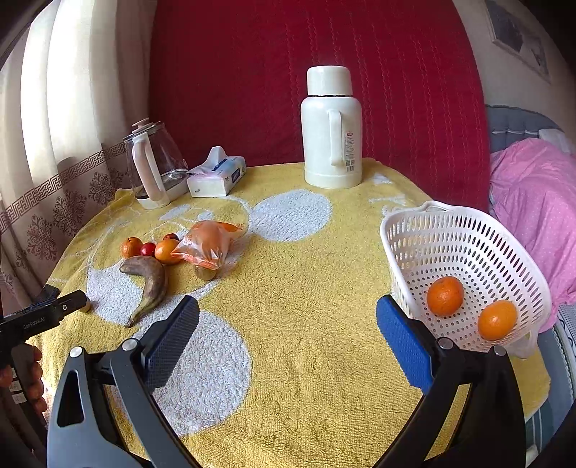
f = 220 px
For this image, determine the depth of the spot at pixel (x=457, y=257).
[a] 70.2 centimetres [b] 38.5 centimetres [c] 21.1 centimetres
c
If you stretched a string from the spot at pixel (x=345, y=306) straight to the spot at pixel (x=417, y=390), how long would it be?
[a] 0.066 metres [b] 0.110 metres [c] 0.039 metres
b
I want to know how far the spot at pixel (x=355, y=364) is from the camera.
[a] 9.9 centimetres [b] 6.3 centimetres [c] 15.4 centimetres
c
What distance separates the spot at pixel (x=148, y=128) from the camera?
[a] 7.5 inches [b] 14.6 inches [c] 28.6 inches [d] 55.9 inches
b
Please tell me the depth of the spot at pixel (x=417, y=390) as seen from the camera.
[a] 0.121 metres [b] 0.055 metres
a
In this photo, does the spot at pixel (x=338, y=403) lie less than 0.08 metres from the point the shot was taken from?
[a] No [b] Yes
a
